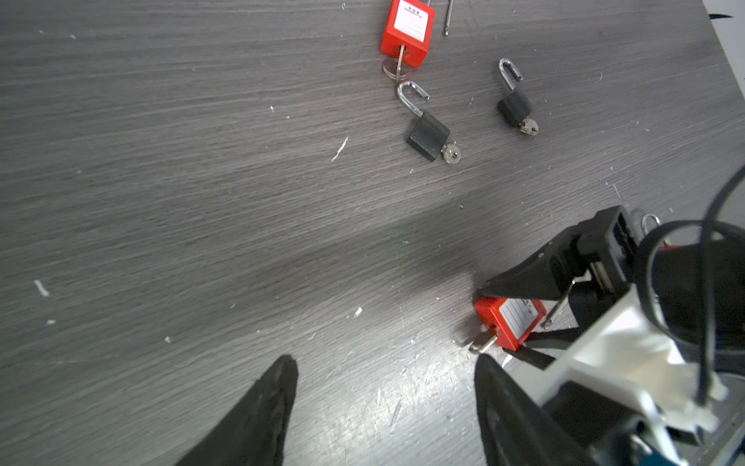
Looking at this photo directly, which side of the picture is the long-shackled padlock at (516, 107) on, right or left?
[A] left [B] right
-> B
Would the long-shackled padlock at (516, 107) appear on the right or left if this photo were shown mirrored?
[A] right [B] left
-> B
In image coordinates where y increases downward, which object has the smaller y value: the red padlock at (409, 23) or the long-shackled padlock at (516, 107)?
[A] the long-shackled padlock [B] the red padlock
-> B
A scan reads the image's pixels row by row starting from the top. Which does it reach first, the long-shackled padlock at (516, 107) or the red padlock at (409, 23)?
[A] the long-shackled padlock [B] the red padlock
-> B
